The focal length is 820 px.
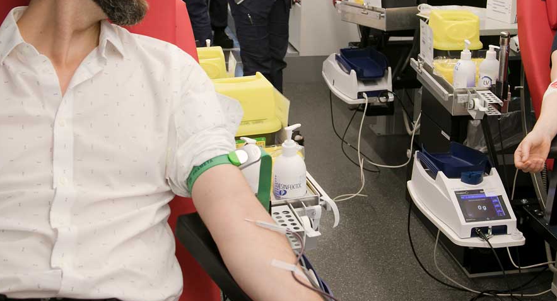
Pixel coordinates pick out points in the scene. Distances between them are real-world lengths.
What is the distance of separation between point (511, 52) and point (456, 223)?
770mm

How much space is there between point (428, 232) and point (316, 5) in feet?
7.30

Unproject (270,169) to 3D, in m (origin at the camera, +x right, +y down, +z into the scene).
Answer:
(-0.02, 0.04, 1.65)

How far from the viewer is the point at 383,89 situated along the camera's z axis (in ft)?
12.2

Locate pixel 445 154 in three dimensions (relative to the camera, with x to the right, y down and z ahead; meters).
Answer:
(0.56, 0.01, 2.76)

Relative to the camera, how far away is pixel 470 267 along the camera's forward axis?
2.93m

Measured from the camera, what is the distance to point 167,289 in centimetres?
154

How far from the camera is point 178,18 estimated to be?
1.85 m

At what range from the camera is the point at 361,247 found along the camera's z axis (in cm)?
314

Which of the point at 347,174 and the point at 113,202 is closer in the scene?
the point at 113,202

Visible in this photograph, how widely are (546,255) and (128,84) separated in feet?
6.27

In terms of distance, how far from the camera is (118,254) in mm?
1511

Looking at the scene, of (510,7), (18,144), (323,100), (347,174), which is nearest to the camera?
(18,144)

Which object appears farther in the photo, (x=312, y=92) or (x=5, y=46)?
(x=312, y=92)

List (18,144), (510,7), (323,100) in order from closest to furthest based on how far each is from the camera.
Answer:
1. (18,144)
2. (510,7)
3. (323,100)

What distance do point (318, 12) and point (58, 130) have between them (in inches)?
147

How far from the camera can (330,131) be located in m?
4.32

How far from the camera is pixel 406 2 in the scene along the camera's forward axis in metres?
3.51

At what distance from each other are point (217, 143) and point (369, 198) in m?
2.06

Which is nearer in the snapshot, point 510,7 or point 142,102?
point 142,102

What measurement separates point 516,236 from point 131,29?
1.36 meters

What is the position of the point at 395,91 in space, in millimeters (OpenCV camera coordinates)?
(578, -293, 4042)

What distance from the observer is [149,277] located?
152cm
